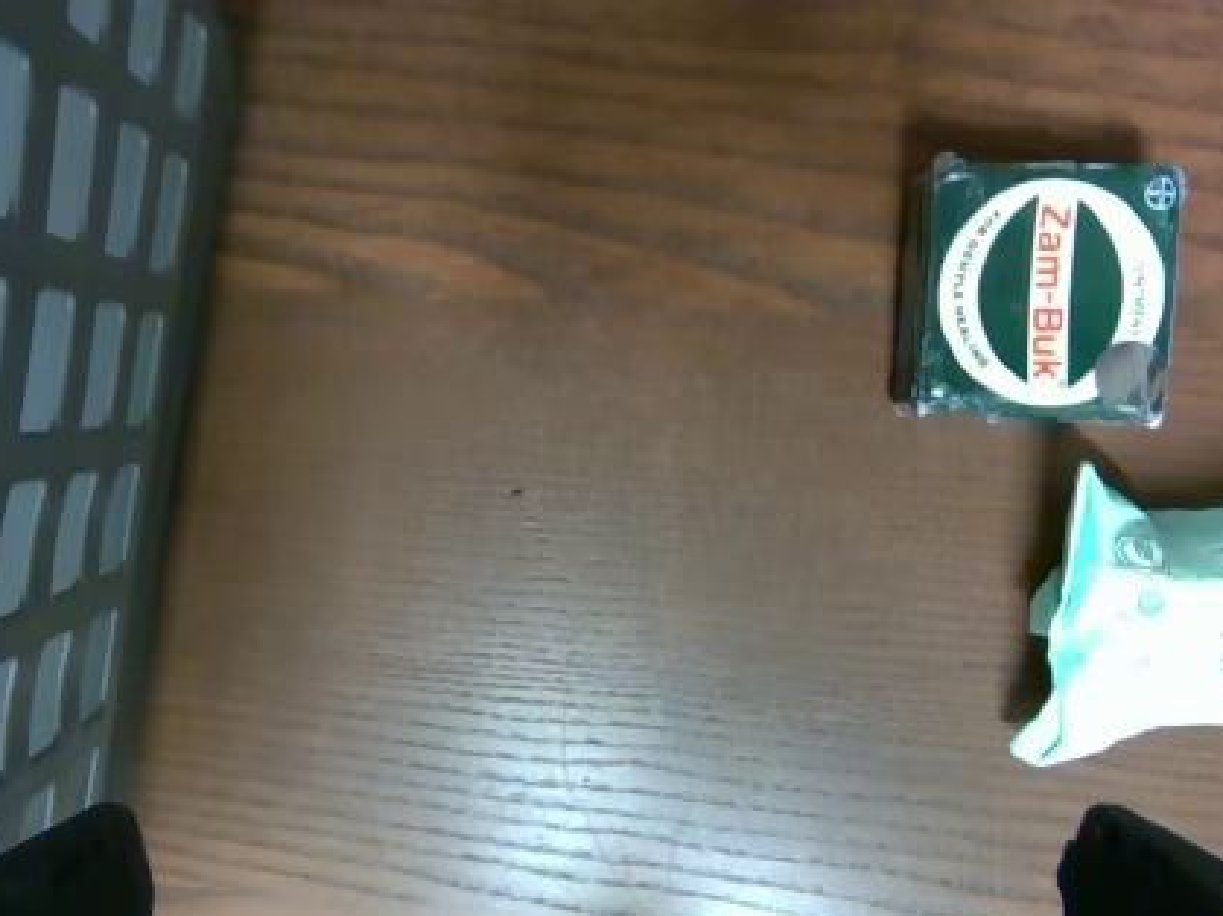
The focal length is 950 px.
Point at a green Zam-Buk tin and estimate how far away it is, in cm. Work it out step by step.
Location: (1040, 261)
Edges: (1033, 417), (1046, 164)
Span in the image = sqrt((1046 - 1033)^2 + (417 - 164)^2) = 253 px
Real span ≈ 6.2 cm
Depth = focal length * real span / span in the image = 950 * 6.2 / 253 = 23.3 cm
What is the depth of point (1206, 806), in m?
0.27
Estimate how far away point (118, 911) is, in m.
0.09
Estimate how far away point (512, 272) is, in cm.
26.5
